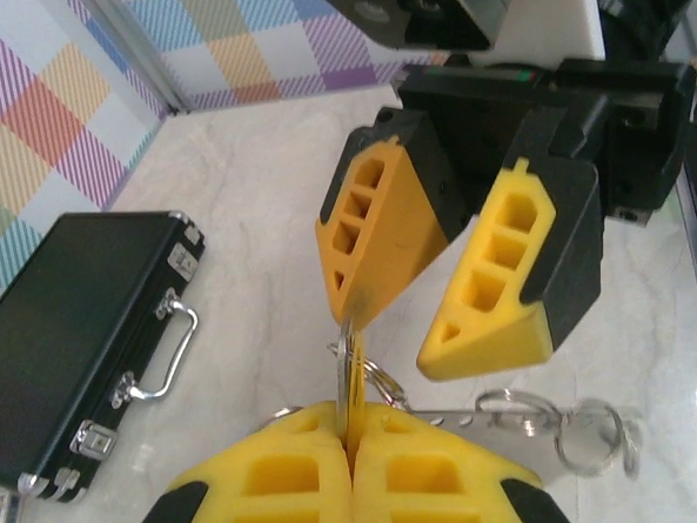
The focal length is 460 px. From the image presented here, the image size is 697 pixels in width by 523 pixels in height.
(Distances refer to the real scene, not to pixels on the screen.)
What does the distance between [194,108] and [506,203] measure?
859 mm

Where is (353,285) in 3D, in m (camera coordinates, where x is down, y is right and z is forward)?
(0.008, 0.002, 0.150)

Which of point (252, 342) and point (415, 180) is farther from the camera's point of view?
point (252, 342)

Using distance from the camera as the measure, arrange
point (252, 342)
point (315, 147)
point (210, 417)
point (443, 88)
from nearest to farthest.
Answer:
1. point (443, 88)
2. point (210, 417)
3. point (252, 342)
4. point (315, 147)

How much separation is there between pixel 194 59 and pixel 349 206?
745mm

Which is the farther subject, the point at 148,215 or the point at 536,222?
the point at 148,215

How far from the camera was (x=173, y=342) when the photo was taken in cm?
49.1

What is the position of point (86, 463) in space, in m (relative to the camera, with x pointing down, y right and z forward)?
(0.182, -0.235, 0.412)

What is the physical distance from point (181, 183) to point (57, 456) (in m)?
0.388

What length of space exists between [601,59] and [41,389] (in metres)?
0.493

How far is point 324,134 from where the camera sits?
0.624m

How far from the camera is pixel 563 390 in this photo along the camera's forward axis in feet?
1.143

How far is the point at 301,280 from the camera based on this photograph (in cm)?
48.8

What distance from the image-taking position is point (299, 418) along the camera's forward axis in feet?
0.272

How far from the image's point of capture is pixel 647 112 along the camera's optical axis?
123 mm

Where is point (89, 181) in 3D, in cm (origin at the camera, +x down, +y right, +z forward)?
(-12.2, -39.5, 69.8)

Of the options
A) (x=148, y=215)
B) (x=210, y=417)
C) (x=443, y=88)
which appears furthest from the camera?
(x=148, y=215)

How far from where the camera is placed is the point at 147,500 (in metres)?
0.400

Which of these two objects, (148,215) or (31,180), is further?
(31,180)

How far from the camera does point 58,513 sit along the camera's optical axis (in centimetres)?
42.0

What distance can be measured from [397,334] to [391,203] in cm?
28.0

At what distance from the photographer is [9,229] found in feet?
1.934

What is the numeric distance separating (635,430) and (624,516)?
0.057 metres
